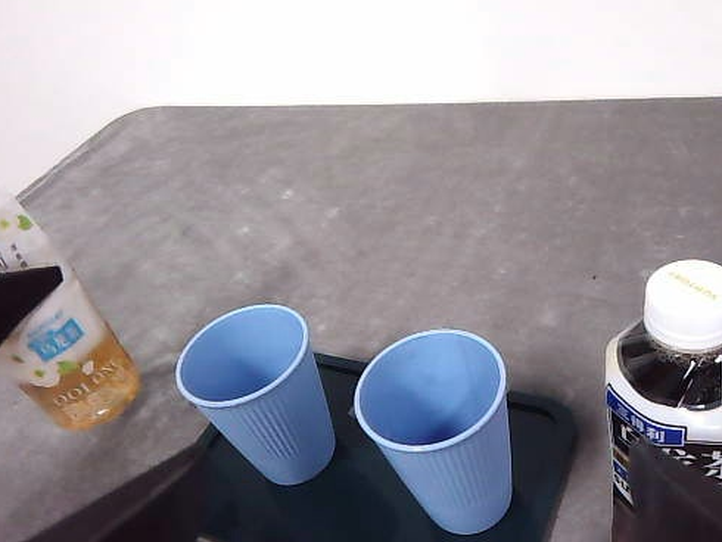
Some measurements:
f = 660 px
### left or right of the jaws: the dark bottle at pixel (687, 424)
I'm going with right.

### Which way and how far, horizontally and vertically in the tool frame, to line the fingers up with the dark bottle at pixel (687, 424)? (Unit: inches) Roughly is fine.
The gripper should go 4 inches right and 2 inches down.

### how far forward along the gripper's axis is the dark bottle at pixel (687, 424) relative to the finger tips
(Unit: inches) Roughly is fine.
Estimated 4 inches.

